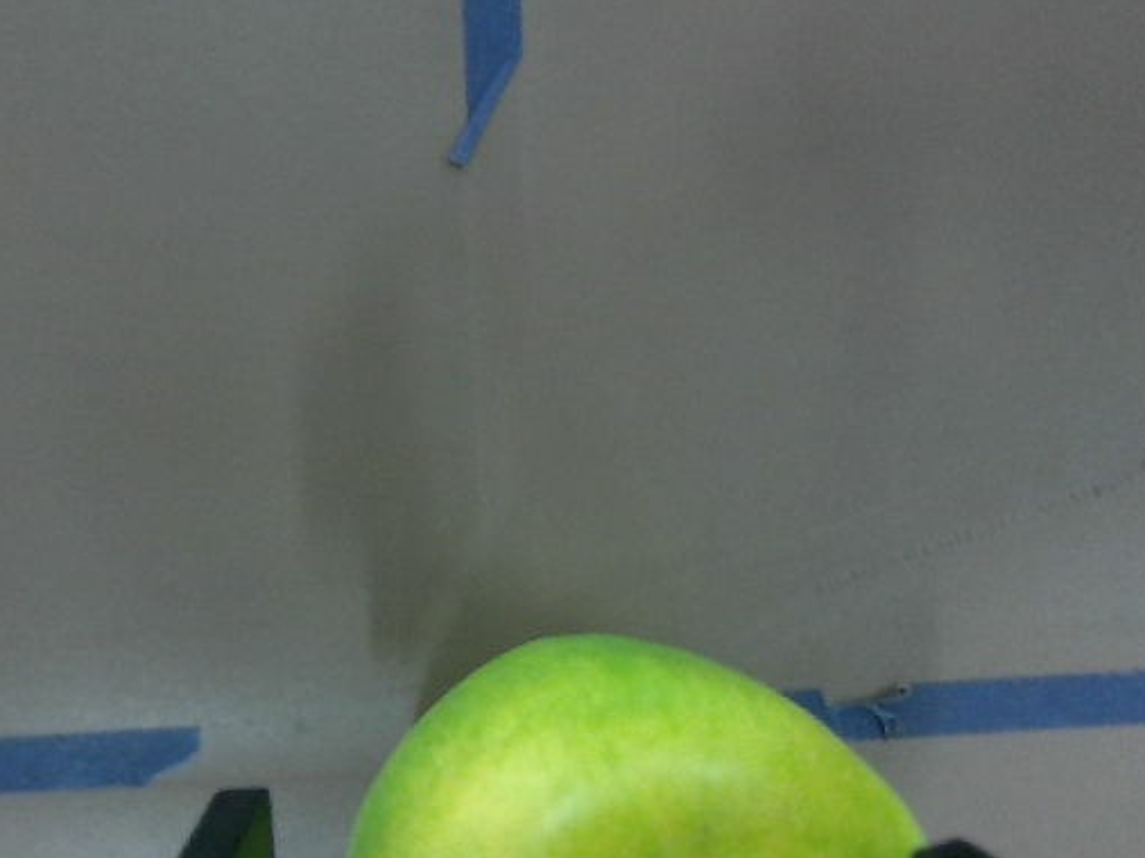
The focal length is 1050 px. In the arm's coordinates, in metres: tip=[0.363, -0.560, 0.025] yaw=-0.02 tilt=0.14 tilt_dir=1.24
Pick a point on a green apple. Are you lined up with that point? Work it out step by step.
Green apple: pixel (607, 800)
Where the gripper would land: (586, 804)
Error right in the picture ≈ 0.000 m
Error up in the picture ≈ 0.010 m
Picture right, in the arm's axes = (cos(yaw), sin(yaw)) = (cos(-0.02), sin(-0.02)) = (1.000, -0.020)
Picture up, in the arm's axes = (-sin(yaw), cos(yaw)) = (0.020, 1.000)
Move = error right * picture right + error up * picture up = 0.000 * (1.000, -0.020) + 0.010 * (0.020, 1.000) = (0.000, 0.010) m
New position = tip + move = (0.363, -0.560) + (0.000, 0.010) = (0.363, -0.550) m
Distance to move = sqrt(0.000^2 + 0.010^2) = 0.010 m
Lined up (within 0.02 m)? 0.010 < 0.02, so yes
